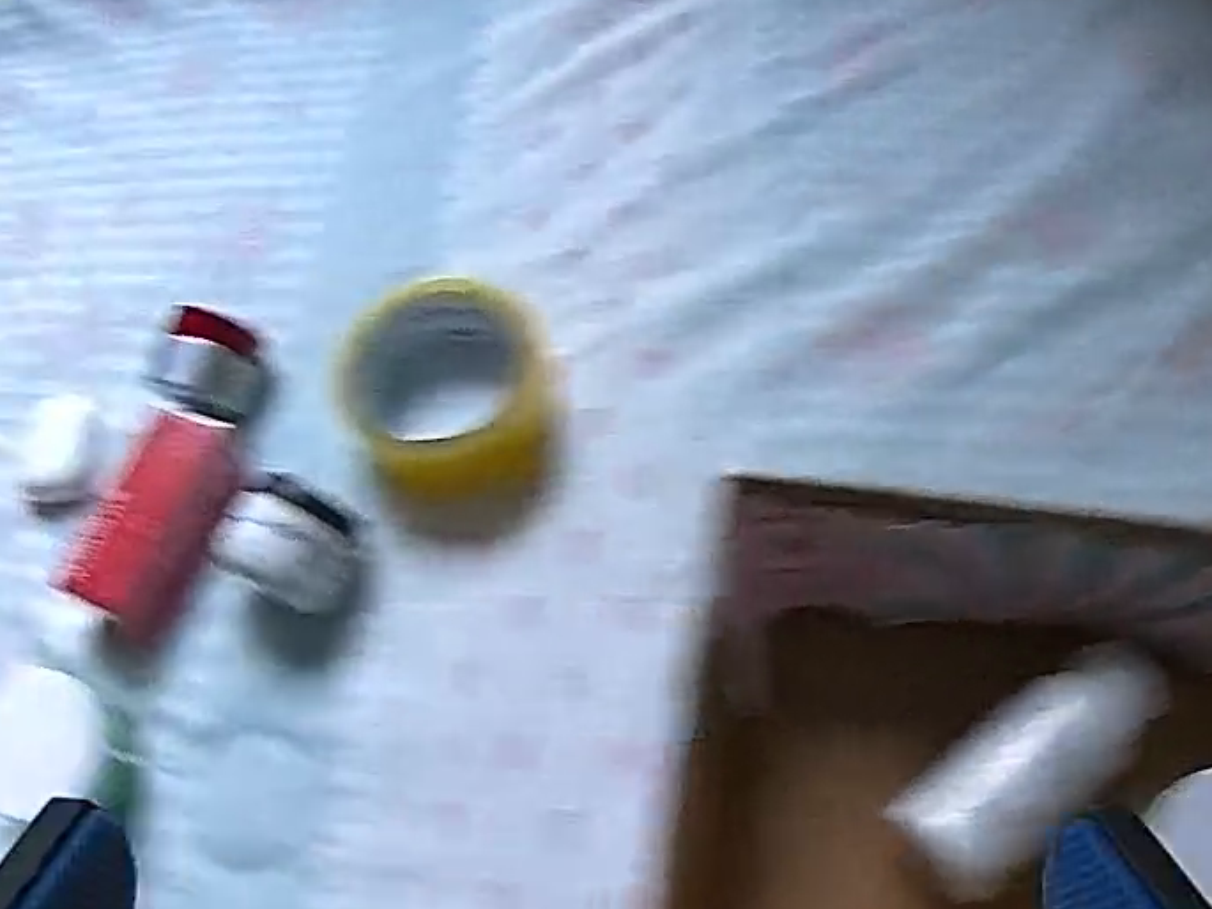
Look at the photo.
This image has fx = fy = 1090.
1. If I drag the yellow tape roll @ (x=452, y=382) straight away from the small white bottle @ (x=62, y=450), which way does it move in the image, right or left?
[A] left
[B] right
B
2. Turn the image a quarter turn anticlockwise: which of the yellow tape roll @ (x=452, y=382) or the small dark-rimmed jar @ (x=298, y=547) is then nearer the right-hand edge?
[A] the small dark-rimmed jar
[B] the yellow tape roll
A
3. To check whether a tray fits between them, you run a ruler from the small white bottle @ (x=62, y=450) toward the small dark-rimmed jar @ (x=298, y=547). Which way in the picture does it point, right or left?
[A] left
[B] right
B
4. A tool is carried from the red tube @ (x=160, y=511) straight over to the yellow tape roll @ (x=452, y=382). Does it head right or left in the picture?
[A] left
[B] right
B
